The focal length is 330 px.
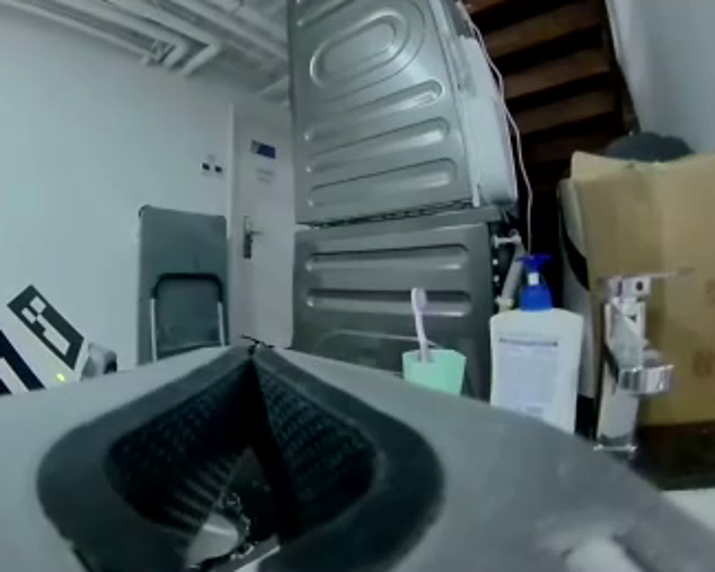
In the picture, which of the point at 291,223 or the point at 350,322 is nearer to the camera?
the point at 350,322

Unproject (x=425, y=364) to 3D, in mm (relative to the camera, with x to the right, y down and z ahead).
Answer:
(79, 90, 411)

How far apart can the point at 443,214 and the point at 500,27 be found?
1629 millimetres

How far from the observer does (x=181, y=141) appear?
2.002 meters

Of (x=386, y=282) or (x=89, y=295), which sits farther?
(x=89, y=295)

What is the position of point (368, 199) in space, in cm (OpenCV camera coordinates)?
(3.1, -20.5, 80.0)

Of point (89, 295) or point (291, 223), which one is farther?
point (291, 223)

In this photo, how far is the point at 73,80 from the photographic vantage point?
1.269 m

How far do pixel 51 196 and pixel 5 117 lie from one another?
55.6cm

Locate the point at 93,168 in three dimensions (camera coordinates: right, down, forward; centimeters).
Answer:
(-156.6, -62.4, 148.8)

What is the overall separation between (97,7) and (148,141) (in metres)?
0.975

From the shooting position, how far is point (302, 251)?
91.5 centimetres

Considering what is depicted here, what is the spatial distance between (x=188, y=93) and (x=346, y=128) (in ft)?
6.638

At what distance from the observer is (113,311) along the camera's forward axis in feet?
5.518

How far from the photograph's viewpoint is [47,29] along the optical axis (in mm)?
1034

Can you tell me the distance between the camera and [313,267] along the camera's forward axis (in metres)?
0.901

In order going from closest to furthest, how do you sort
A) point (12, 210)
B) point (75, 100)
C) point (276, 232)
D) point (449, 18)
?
point (449, 18) < point (12, 210) < point (75, 100) < point (276, 232)

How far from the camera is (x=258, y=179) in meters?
2.682

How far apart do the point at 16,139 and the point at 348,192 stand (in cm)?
189.0

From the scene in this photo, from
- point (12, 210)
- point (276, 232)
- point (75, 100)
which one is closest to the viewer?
point (12, 210)

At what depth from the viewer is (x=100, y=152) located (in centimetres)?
151.0

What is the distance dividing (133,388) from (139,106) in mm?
2440

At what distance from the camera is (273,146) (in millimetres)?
2833
